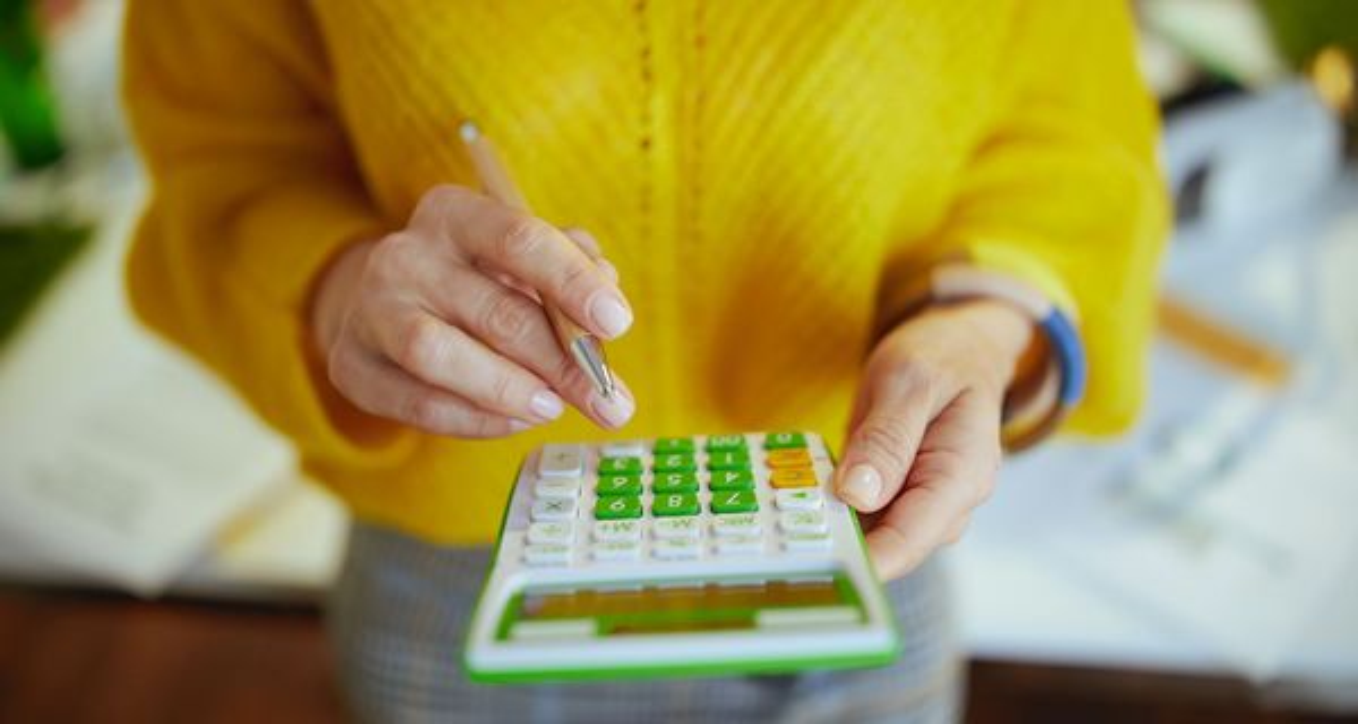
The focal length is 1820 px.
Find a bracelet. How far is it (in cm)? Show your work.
Position in the image: (1055, 335)
Edges: (969, 265), (1064, 417)
Size in pixels = sqrt((1064 - 969)^2 + (417 - 265)^2) = 179 px
Real size ≈ 6.1 cm
Distance from the camera = focal length * real size / size in pixels = 1820 * 6.1 / 179 = 62.0 cm
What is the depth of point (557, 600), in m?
0.48
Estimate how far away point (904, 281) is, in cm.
63.8
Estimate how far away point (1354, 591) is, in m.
0.86
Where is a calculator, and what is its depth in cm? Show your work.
Position in the image: (677, 564)
Edges: (487, 578), (867, 559)
Size in pixels = sqrt((867 - 487)^2 + (578 - 559)^2) = 380 px
Real size ≈ 10.1 cm
Distance from the camera = focal length * real size / size in pixels = 1820 * 10.1 / 380 = 48.4 cm
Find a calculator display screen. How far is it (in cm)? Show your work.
Position in the image: (680, 609)
Edges: (503, 618), (856, 600)
Size in pixels = sqrt((856 - 503)^2 + (618 - 600)^2) = 353 px
Real size ≈ 9.2 cm
Distance from the camera = focal length * real size / size in pixels = 1820 * 9.2 / 353 = 47.4 cm
